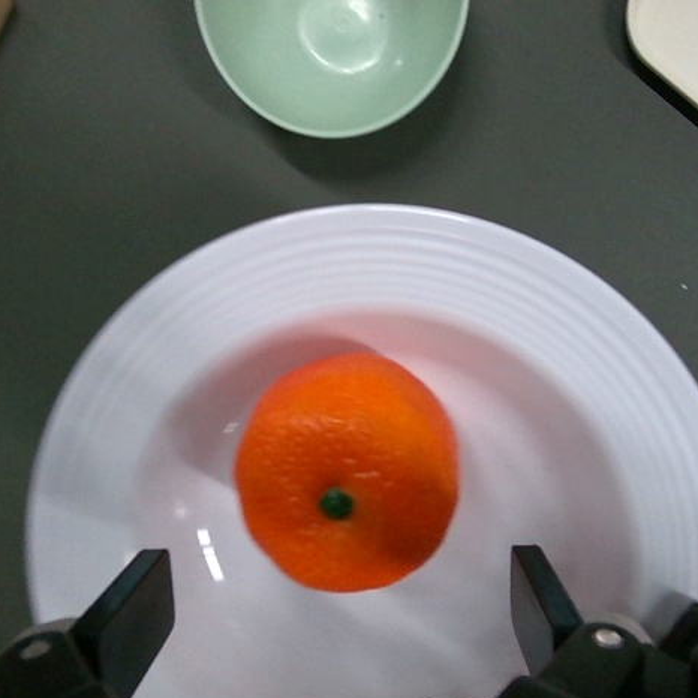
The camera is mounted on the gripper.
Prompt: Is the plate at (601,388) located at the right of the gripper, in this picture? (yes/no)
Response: Yes.

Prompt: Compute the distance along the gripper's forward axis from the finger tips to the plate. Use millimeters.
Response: Approx. 25 mm.

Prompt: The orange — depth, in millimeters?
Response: Approx. 163 mm.

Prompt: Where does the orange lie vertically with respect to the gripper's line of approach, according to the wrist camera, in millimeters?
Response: 32 mm up.

